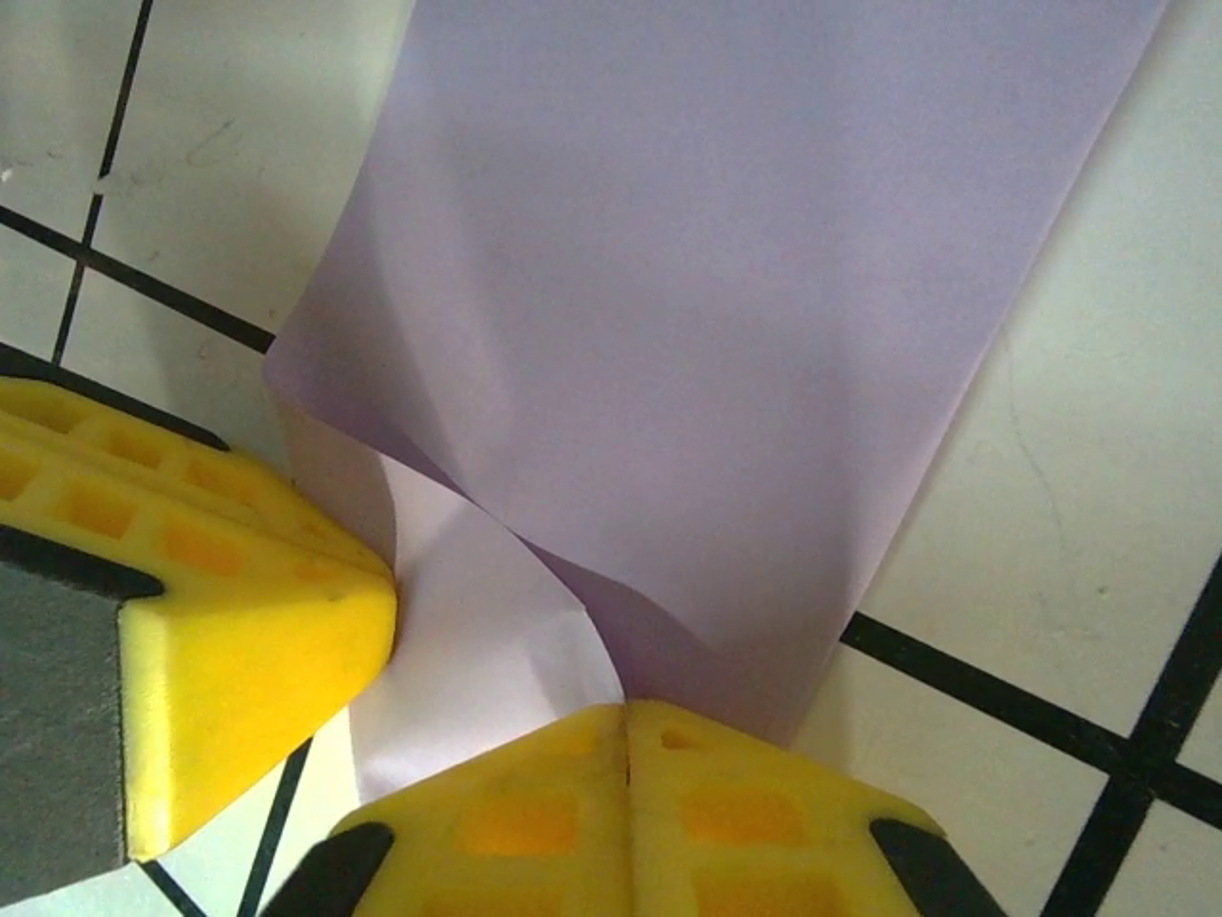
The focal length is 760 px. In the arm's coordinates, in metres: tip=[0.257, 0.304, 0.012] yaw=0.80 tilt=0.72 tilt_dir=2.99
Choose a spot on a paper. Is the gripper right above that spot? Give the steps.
Paper: pixel (743, 287)
Spot straight below the gripper: (636, 740)
Error right in the image ≈ 0.016 m
Error up in the image ≈ 0.055 m
Image right, in the arm's axes = (cos(yaw), sin(yaw)) = (cos(0.80), sin(0.80)) = (0.697, 0.717)
Image up, in the arm's axes = (-sin(yaw), cos(yaw)) = (-0.717, 0.697)
Move = error right × image right + error up × image up = 0.016 × (0.697, 0.717) + 0.055 × (-0.717, 0.697) = (-0.028, 0.050) m
Goal = tip + move = (0.257, 0.304) + (-0.028, 0.050) = (0.229, 0.354) m
Distance to move = √((-0.028)² + 0.050²) = 0.057 m
Lined up (within 0.02 m)? 0.057 ≥ 0.02, so no
